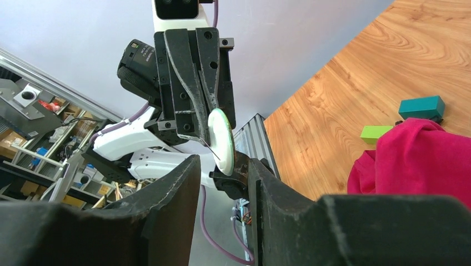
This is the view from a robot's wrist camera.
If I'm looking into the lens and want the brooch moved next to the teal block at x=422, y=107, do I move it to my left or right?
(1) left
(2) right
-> (1)
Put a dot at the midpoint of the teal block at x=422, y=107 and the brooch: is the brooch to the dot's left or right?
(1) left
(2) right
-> (1)
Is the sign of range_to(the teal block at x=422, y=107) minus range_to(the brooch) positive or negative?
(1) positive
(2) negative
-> (1)
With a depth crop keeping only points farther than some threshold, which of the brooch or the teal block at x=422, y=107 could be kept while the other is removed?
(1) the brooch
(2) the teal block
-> (2)
